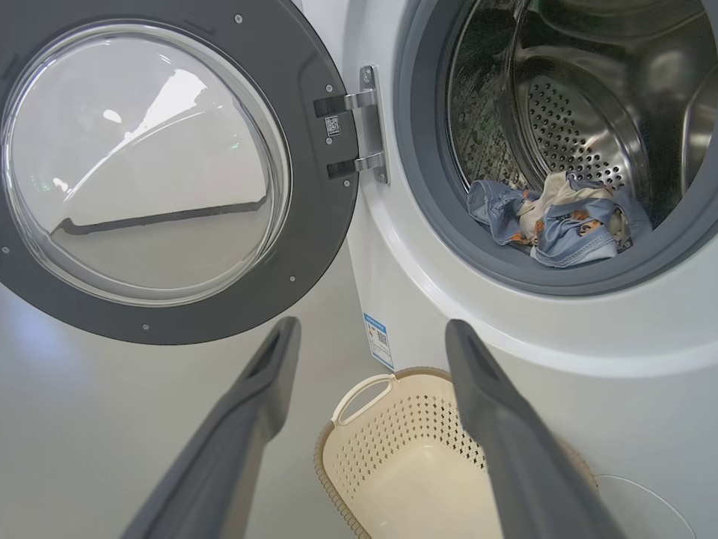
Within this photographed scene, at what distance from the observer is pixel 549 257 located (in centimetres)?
36.5

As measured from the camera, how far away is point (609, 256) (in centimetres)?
33.2

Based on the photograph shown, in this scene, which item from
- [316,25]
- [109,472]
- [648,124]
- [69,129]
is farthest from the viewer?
[109,472]

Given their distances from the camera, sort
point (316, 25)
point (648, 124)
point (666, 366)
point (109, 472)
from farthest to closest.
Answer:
point (109, 472)
point (648, 124)
point (316, 25)
point (666, 366)

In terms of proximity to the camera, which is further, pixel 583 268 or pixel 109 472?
pixel 109 472

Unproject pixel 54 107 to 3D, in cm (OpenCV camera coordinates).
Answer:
(-28.1, -14.9, 32.7)

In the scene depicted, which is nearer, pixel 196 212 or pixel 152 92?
pixel 152 92

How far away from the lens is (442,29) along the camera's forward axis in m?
0.351

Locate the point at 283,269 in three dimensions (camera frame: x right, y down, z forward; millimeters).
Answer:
(-98, -1, 481)

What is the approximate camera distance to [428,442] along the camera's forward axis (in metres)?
0.543

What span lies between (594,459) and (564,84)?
50.3cm

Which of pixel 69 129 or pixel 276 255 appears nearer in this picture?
pixel 69 129

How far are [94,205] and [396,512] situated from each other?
50.8 centimetres

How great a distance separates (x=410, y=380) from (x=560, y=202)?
294 millimetres

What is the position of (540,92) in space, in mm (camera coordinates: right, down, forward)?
(280, -274, 555)

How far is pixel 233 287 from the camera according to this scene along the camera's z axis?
18.50 inches

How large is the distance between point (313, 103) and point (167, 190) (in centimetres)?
18.1

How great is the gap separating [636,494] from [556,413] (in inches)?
3.87

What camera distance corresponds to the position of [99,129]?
1.104ft

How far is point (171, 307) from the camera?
1.498 feet

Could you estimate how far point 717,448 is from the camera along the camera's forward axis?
0.266 m

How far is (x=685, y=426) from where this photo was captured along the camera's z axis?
280 millimetres

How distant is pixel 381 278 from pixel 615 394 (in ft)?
1.058
